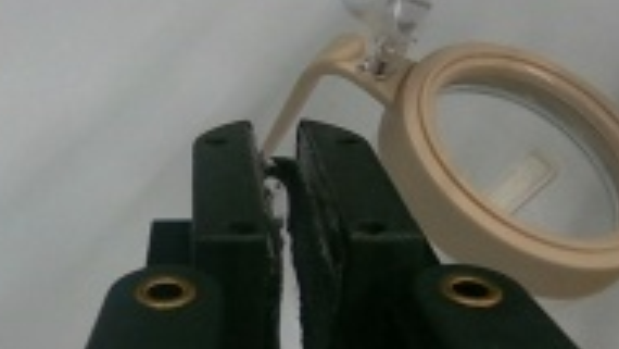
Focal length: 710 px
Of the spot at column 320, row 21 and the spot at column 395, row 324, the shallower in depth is the spot at column 395, row 324.
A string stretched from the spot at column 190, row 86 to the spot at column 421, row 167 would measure 147 mm.
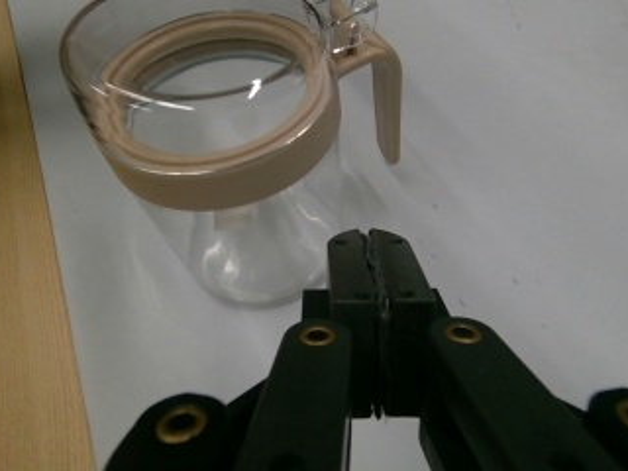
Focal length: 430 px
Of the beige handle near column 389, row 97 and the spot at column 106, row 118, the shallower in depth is the spot at column 106, row 118.
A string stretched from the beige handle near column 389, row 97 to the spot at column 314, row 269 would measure 83 mm.
